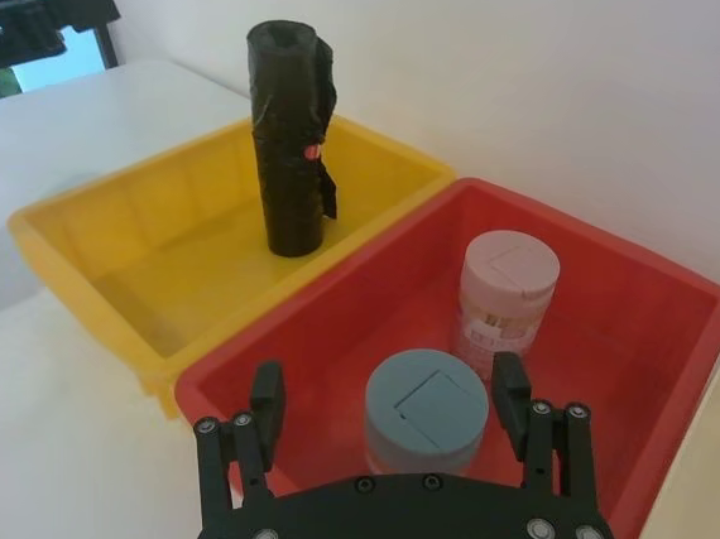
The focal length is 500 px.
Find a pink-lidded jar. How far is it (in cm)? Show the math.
Position in the image: (504, 284)
Edge pixels: (460, 296), (541, 321)
Size in pixels = √((541 − 460)² + (321 − 296)²) = 85 px
Real size ≈ 4.4 cm
Depth = focal length × real size ÷ size in pixels = 500 × 4.4 ÷ 85 = 25.9 cm
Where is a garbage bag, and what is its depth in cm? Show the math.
Position in the image: (293, 140)
Edge pixels: (289, 21), (302, 255)
Size in pixels = √((302 − 289)² + (255 − 21)²) = 234 px
Real size ≈ 15.6 cm
Depth = focal length × real size ÷ size in pixels = 500 × 15.6 ÷ 234 = 33.3 cm
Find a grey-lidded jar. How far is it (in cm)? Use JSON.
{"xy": [427, 413], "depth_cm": 18.9}
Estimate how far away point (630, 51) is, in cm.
30.1
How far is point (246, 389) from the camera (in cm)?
24.1
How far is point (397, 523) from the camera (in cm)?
10.4
